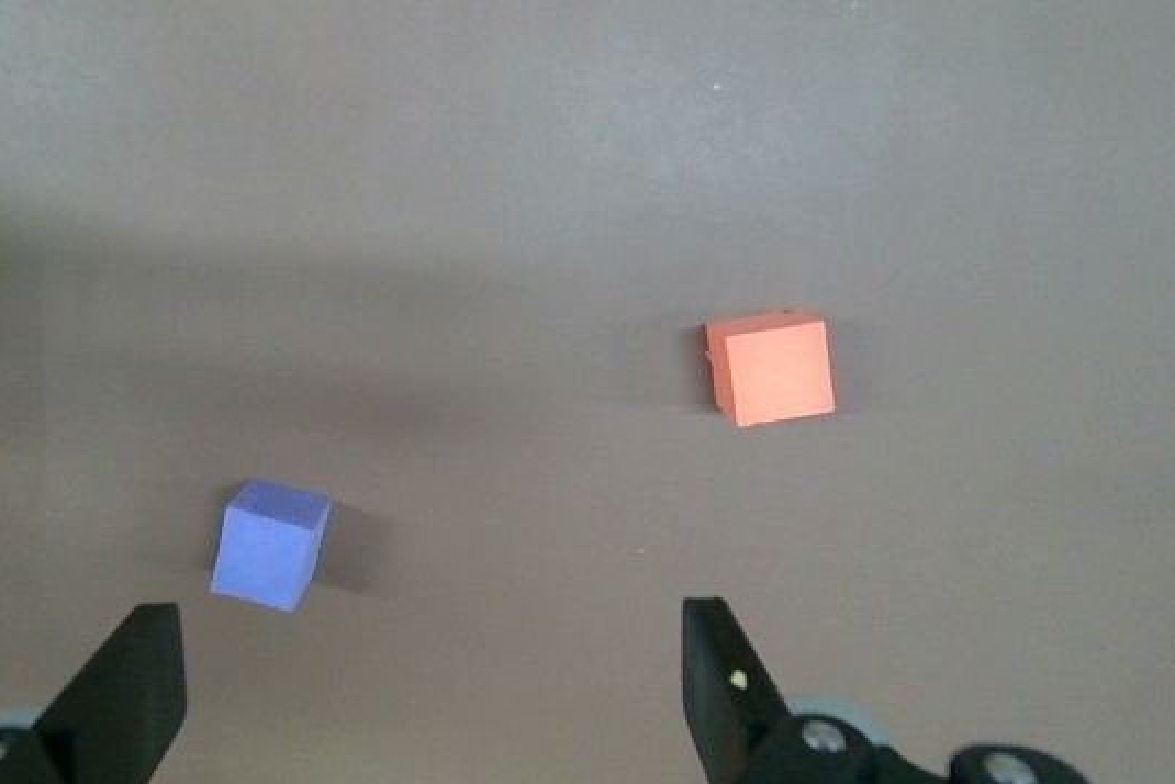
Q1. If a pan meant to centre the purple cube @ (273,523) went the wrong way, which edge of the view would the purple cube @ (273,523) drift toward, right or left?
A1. left

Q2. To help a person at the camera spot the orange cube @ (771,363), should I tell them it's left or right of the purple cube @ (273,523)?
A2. right

